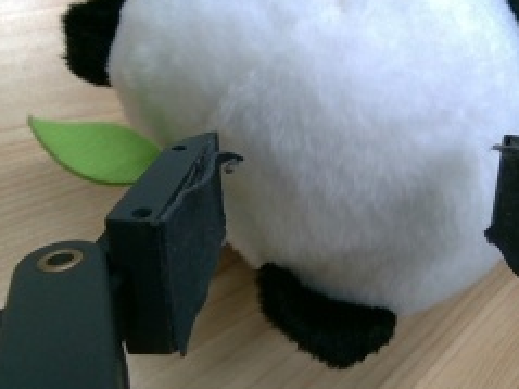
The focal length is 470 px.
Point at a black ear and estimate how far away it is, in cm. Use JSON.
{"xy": [324, 324], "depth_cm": 13.6}
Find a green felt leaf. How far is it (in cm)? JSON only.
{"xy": [92, 148], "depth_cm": 17.4}
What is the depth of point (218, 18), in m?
0.124
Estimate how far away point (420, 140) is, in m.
0.125
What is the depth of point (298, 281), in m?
0.139
